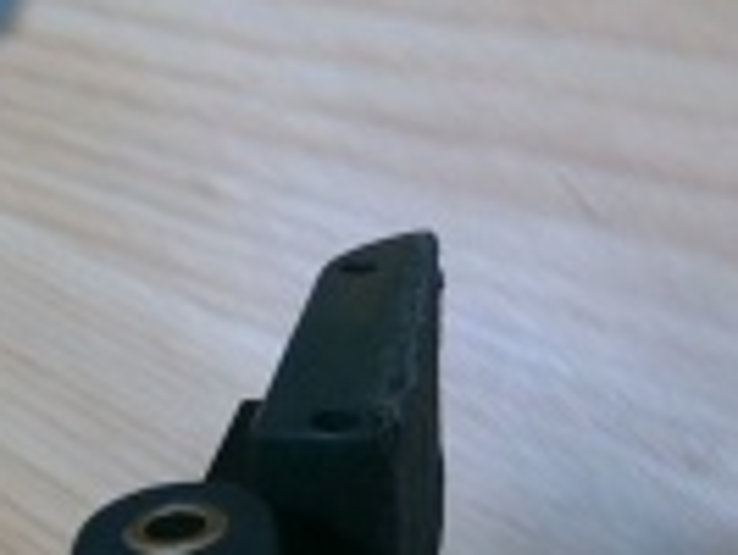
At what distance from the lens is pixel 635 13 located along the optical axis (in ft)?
0.517

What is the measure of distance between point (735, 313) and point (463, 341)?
0.031 m

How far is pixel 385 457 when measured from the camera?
6.9cm

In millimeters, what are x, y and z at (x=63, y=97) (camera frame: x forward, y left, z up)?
(163, 39, 23)

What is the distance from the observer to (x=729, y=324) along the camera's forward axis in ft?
0.428

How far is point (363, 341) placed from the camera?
0.080 meters

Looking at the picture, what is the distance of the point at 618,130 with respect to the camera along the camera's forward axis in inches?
5.80

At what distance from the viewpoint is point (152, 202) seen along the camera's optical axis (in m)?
0.152

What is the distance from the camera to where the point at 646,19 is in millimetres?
157

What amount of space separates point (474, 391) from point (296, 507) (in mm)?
62

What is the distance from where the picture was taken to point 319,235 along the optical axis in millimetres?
145

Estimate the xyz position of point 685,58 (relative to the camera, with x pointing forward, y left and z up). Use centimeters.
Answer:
(15.2, -4.1, 2.8)

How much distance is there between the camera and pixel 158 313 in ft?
0.469

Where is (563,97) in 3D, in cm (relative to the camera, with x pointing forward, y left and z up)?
(15.2, -2.5, 2.3)
